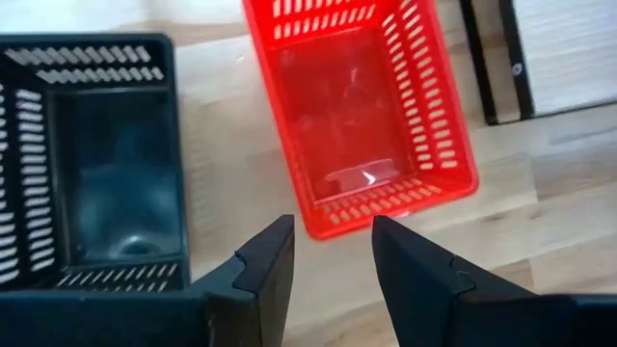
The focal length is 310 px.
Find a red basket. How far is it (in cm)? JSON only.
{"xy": [359, 107], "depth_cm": 24.3}
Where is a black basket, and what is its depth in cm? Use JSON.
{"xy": [93, 159], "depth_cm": 22.2}
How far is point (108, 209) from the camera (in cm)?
22.3
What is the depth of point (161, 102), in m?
0.225
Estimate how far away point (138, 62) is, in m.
0.196
